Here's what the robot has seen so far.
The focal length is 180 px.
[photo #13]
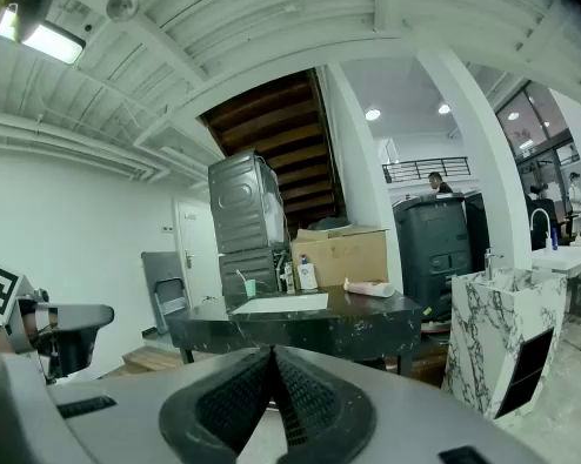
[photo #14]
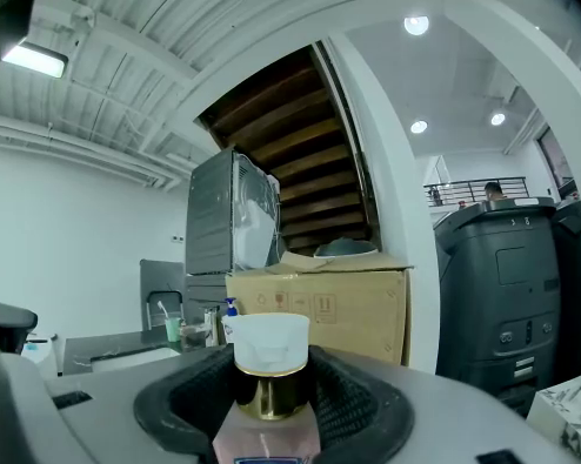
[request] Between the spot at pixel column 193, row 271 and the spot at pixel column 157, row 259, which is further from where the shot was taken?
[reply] the spot at pixel column 157, row 259
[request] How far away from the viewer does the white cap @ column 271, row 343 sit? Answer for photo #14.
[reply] approx. 0.08 m
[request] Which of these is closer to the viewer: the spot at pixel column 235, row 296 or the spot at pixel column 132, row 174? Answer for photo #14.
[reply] the spot at pixel column 235, row 296
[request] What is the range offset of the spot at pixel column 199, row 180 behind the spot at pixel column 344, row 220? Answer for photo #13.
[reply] approx. 1.04 m
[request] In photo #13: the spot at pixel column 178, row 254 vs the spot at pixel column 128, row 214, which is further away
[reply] the spot at pixel column 178, row 254
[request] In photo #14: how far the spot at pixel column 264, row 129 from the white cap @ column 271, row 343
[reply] approx. 1.95 m
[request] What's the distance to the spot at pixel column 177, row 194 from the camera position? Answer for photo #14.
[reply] approx. 2.60 m
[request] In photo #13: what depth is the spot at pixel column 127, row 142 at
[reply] approx. 1.62 m
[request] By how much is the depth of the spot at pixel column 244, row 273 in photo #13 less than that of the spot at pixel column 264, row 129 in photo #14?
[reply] 0.30 m
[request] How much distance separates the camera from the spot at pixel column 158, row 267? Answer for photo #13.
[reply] approx. 2.00 m
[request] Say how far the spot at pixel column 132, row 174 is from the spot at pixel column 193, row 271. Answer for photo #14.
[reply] approx. 2.09 m
